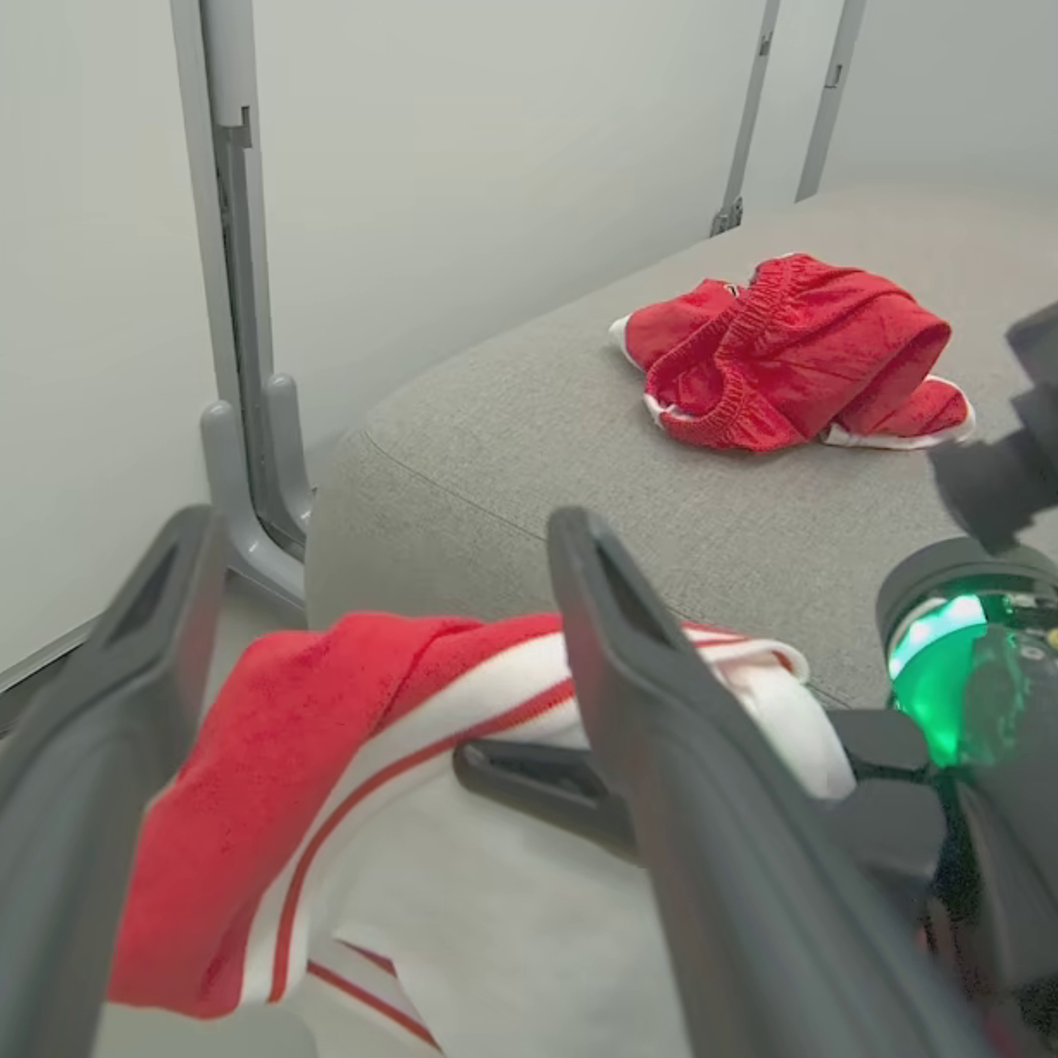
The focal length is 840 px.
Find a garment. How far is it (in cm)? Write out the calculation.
Position in the image: (784, 360)
Opposite edges: (628, 355), (942, 348)
Span in pixels = √((942 − 628)² + (355 − 348)²) = 314 px
True span ≈ 18.1 cm
Distance from the camera = focal length × true span / span in pixels = 840 × 18.1 / 314 = 48.4 cm
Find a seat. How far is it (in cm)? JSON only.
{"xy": [769, 536], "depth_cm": 44.3}
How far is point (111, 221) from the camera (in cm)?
65.6
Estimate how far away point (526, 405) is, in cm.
56.7
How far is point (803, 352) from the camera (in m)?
0.471
